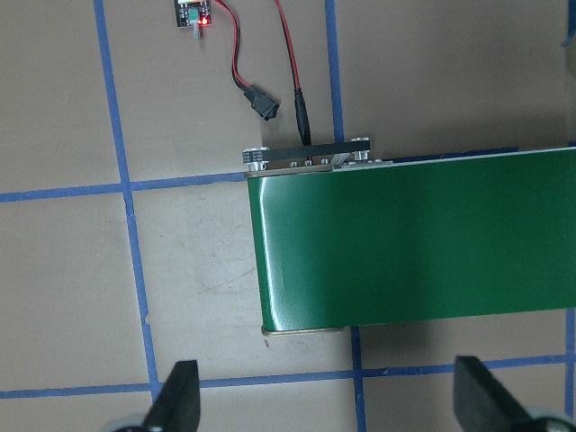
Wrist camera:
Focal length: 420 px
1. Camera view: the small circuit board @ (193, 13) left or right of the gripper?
left
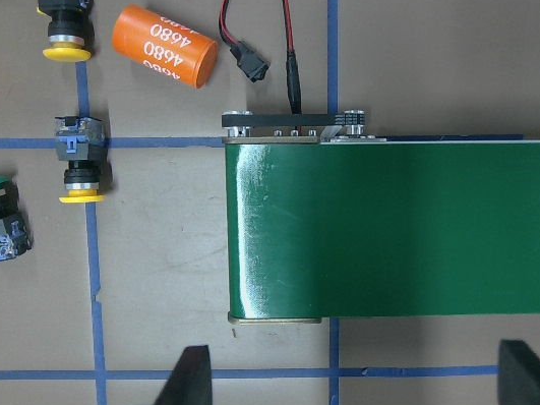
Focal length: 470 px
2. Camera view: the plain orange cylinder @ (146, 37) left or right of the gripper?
left
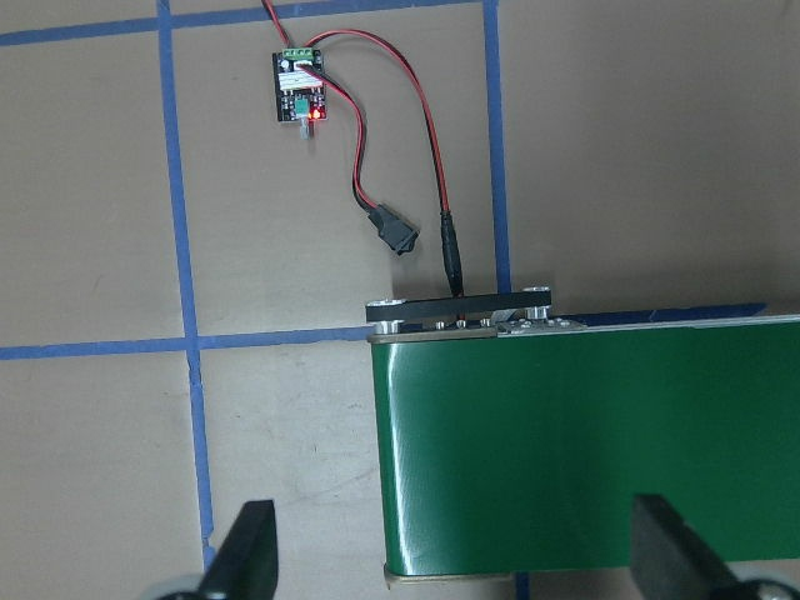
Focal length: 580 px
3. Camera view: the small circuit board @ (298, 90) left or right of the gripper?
left
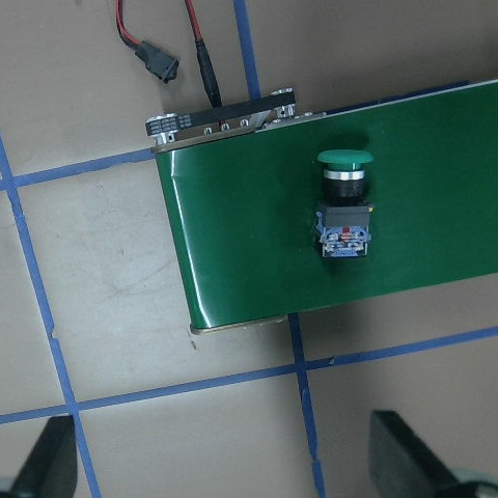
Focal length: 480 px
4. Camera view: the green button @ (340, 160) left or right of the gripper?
right
